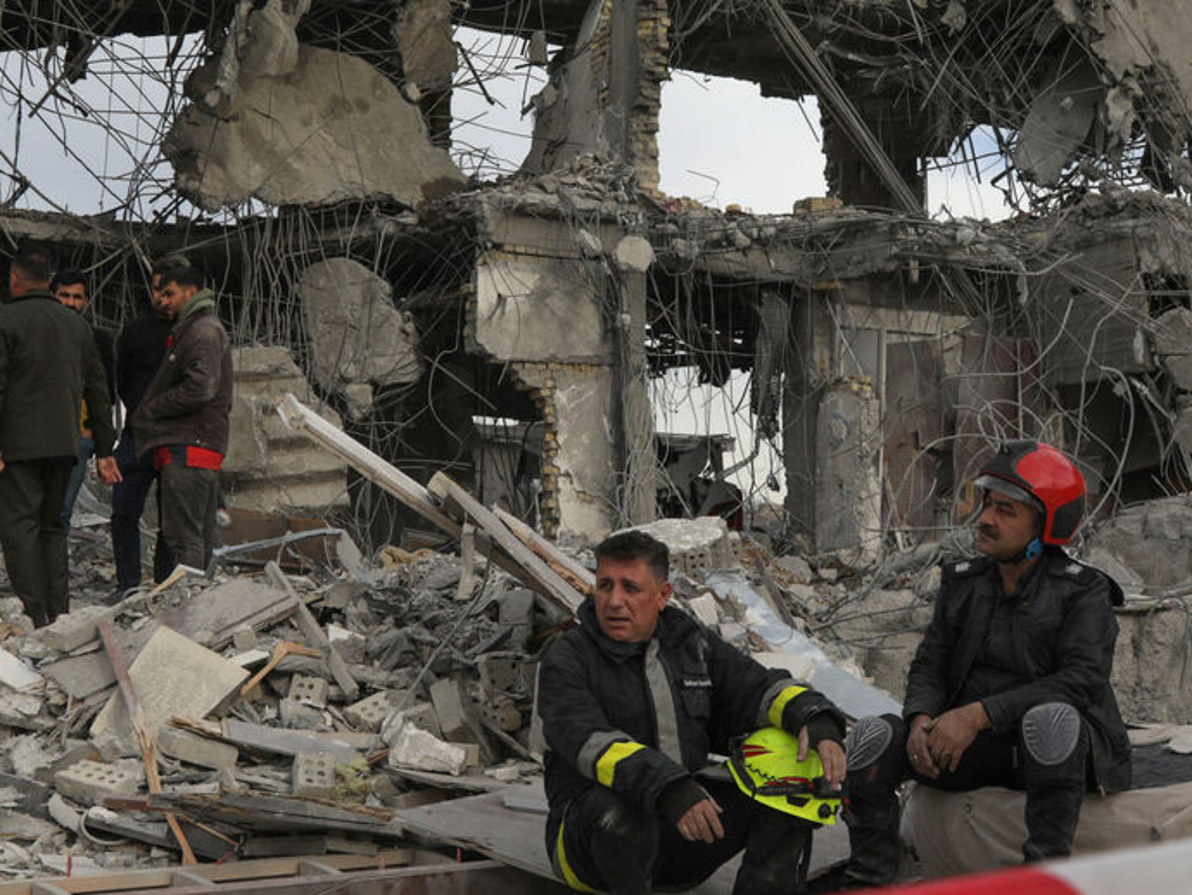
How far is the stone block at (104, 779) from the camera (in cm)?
566.0
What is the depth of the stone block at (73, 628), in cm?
680.1
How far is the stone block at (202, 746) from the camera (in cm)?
599.2
